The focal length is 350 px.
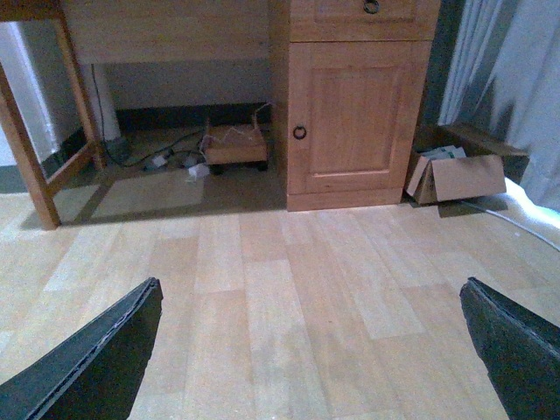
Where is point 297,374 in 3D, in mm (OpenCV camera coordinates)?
(34, 308, 664)

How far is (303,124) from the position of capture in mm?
1040

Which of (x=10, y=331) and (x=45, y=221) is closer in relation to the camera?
(x=10, y=331)

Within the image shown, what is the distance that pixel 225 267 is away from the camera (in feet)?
3.091

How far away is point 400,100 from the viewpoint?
1.031 meters

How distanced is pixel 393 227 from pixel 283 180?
1.380ft

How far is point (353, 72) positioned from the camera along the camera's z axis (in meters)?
0.977

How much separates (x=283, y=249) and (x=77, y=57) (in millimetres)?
1069

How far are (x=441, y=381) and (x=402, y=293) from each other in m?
0.235

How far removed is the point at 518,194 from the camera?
3.846 feet

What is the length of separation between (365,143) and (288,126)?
25.4 centimetres

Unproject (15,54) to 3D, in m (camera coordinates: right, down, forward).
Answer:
(-0.876, -0.527, 1.142)

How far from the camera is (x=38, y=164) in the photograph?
1.035 meters

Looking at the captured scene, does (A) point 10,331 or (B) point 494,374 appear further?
(A) point 10,331

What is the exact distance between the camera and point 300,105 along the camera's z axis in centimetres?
101.0

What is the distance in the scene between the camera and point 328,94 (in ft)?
3.292

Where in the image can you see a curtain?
(503,71)

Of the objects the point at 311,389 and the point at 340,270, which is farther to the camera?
the point at 340,270

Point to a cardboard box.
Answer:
(455, 175)
